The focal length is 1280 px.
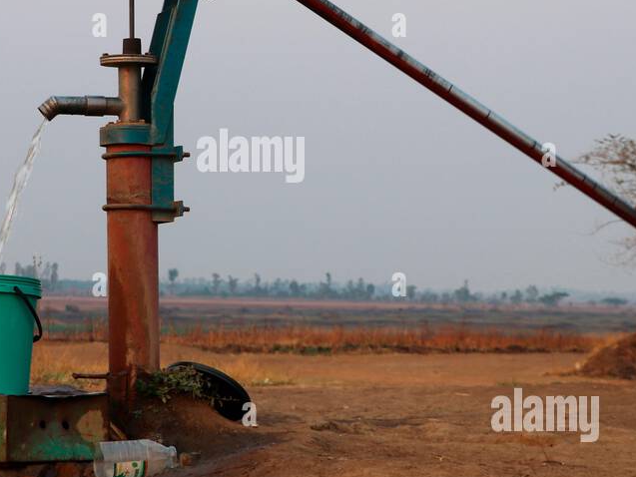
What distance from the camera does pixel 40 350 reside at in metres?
19.7

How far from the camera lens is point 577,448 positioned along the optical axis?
278 inches

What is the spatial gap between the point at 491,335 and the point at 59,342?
50.7ft

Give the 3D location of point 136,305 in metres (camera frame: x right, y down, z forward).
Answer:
(-1.08, 0.40, 7.63)

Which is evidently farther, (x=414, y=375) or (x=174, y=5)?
(x=414, y=375)

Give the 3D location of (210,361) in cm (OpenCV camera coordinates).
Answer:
(-175, 200, 2080)

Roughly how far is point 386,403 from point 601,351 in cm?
631

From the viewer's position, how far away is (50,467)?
6940mm

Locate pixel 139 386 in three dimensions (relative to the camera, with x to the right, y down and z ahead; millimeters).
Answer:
(-1072, 889, 7685)

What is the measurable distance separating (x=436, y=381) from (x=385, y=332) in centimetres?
2053

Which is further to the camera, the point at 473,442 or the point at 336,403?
the point at 336,403

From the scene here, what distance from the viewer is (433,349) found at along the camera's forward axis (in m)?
31.9

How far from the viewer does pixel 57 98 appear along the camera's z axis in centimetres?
762

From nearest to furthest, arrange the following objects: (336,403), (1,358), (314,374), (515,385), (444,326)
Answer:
(1,358) → (336,403) → (515,385) → (314,374) → (444,326)

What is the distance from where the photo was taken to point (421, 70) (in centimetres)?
786

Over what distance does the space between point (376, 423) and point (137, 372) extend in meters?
2.46

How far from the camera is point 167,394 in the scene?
25.3 feet

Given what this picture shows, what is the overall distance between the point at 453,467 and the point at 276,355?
20747 millimetres

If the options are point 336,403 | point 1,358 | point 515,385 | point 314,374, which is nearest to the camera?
point 1,358

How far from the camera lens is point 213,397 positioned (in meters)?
8.05

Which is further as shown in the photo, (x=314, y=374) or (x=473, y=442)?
(x=314, y=374)

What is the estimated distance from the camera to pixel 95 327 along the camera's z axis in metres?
30.2

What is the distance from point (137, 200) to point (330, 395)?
5.35 m
